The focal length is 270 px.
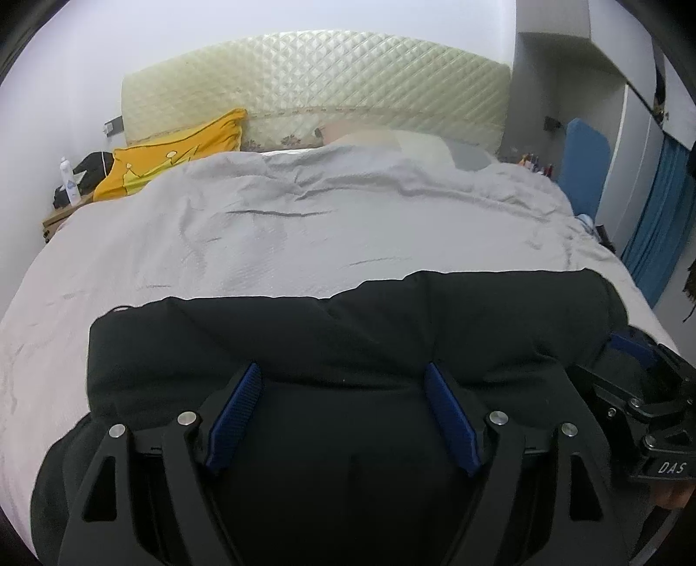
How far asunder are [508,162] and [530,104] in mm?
365

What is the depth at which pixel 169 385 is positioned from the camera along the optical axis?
0.393ft

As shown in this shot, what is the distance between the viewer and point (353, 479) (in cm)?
9.1

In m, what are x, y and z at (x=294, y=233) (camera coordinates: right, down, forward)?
(-0.083, -0.100, 0.453)

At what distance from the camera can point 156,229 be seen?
42.1 cm

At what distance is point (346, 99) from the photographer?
851 millimetres

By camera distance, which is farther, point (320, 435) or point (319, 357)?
point (319, 357)

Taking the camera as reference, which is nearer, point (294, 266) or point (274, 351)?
point (274, 351)

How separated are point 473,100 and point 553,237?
2.585 feet

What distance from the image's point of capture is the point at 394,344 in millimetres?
133

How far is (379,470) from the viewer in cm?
9.2

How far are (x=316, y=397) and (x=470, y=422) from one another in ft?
0.244

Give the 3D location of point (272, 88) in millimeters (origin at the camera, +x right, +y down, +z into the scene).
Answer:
(-268, -773, 783)

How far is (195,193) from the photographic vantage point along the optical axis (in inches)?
19.28

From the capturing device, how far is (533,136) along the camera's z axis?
0.973 m

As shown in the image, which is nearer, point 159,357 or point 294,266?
point 159,357

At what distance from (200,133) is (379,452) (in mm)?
1054
